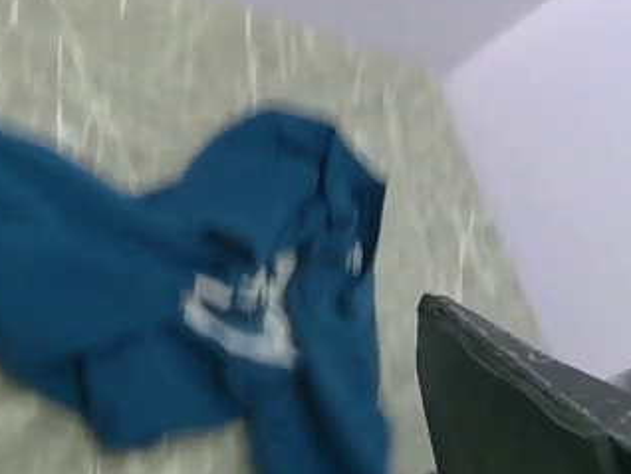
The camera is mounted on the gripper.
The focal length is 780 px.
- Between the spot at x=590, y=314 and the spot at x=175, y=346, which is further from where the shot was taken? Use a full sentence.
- From the camera's viewpoint, the farther of the spot at x=175, y=346 and the spot at x=590, y=314 is the spot at x=590, y=314.
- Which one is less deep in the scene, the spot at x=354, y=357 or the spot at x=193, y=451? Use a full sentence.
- Of the two, the spot at x=354, y=357 and the spot at x=193, y=451, the one nearest the camera is the spot at x=193, y=451.
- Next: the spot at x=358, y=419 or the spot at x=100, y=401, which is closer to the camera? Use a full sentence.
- In this photo, of the spot at x=358, y=419 and the spot at x=100, y=401, the one closer to the camera is the spot at x=100, y=401.
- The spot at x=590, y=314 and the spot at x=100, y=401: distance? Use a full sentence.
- distance from the spot at x=590, y=314 to the spot at x=100, y=401 is roughly 63.0 cm
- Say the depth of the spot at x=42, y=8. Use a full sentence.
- Along the camera's viewing axis, the spot at x=42, y=8 is 58.8 cm out.
